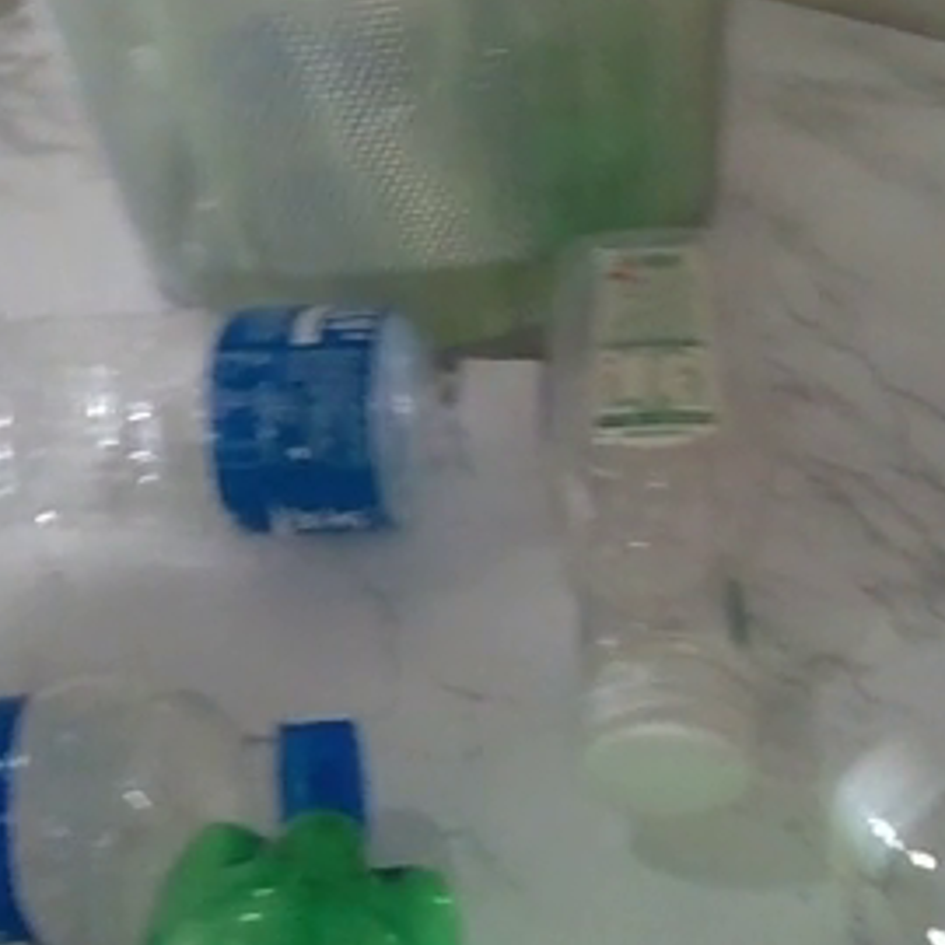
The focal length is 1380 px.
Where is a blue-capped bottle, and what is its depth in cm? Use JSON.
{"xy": [278, 421], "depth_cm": 36.1}
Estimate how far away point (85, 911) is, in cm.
28.9
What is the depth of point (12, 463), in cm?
37.6
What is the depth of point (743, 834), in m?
0.319
